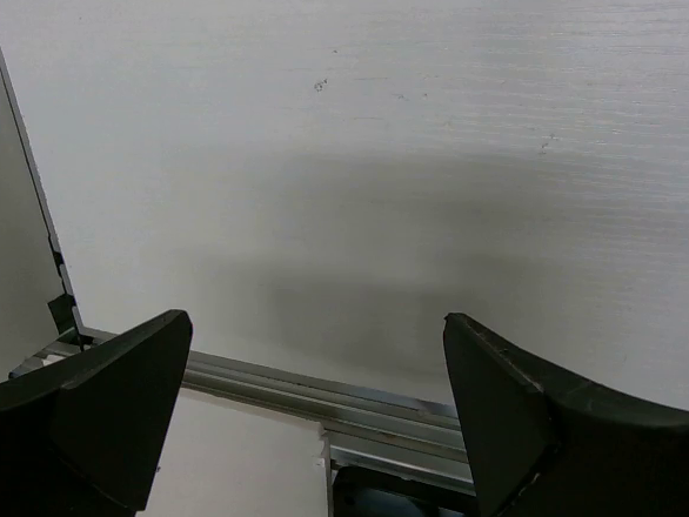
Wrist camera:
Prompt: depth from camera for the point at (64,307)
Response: 0.324 metres or so.

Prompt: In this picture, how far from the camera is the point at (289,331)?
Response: 0.216 metres from the camera.

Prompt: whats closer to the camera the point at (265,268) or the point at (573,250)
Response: The point at (573,250) is closer to the camera.

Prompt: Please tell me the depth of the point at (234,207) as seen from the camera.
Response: 0.197 metres.

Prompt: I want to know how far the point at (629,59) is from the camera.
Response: Around 0.133 metres.

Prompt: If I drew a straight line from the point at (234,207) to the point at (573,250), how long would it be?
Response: It's about 0.132 metres.

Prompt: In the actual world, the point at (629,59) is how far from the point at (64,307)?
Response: Roughly 0.354 metres in a straight line.

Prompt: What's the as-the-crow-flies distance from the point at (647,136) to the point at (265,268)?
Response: I get 0.147 metres.

